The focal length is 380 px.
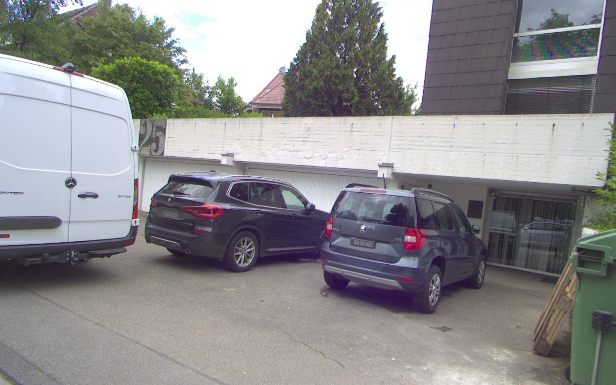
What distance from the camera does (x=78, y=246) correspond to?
495 centimetres

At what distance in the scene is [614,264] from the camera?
7.97 feet

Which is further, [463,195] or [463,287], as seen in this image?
[463,195]

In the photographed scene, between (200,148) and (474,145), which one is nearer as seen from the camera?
(474,145)

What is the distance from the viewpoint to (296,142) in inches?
431

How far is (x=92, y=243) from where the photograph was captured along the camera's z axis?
5126 mm

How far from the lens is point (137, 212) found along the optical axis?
5684 mm

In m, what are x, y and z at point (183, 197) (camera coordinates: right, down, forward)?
(-2.02, 0.08, 6.39)

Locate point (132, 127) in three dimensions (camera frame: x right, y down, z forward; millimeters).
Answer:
(-2452, -880, 5636)

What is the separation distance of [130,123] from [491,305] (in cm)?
607

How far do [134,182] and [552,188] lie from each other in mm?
8125

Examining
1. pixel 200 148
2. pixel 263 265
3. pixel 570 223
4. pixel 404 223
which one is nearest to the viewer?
pixel 404 223

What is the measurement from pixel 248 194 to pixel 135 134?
209 centimetres

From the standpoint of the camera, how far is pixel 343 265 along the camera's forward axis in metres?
5.32

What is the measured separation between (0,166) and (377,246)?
4.41 meters

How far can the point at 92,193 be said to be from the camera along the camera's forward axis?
16.8ft

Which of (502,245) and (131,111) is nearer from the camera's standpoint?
(131,111)

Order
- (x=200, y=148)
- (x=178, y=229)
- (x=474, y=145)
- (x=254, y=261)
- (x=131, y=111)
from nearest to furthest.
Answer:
(x=131, y=111) < (x=178, y=229) < (x=254, y=261) < (x=474, y=145) < (x=200, y=148)

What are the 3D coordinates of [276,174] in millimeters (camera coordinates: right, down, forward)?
(-962, -528, 12094)

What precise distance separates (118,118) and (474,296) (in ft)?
20.4

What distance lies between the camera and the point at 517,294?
22.9ft

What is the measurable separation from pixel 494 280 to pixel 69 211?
26.2 feet

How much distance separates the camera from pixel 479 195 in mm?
10142
